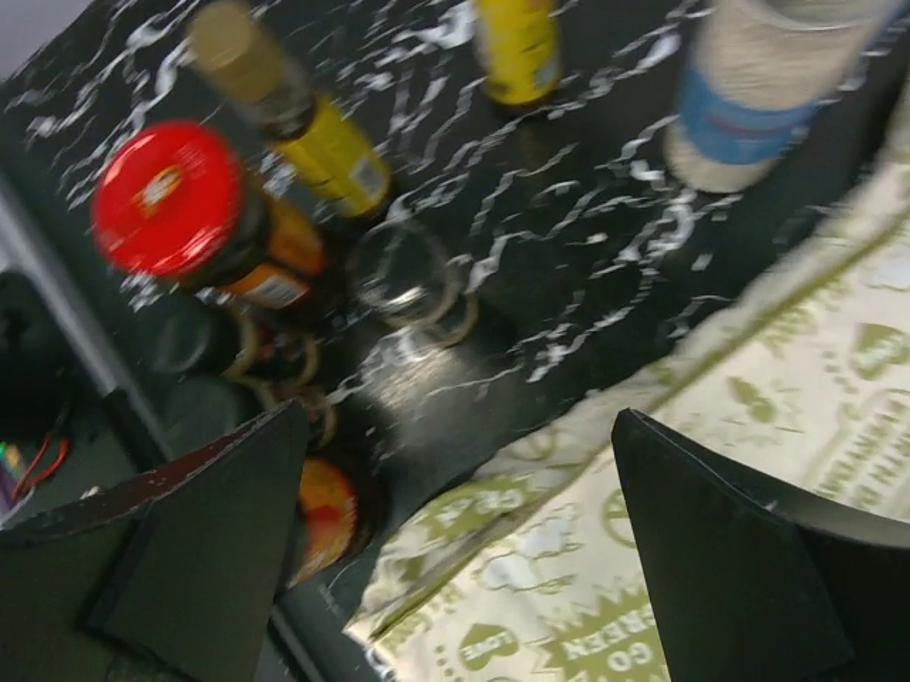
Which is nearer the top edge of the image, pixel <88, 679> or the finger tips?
the finger tips
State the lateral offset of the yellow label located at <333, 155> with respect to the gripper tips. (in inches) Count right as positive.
-2.5
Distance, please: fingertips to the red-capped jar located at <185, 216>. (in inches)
5.9
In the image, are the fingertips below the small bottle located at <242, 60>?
yes
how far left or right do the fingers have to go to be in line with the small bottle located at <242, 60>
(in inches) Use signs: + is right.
-3.2
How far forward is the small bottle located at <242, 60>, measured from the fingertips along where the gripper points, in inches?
5.5
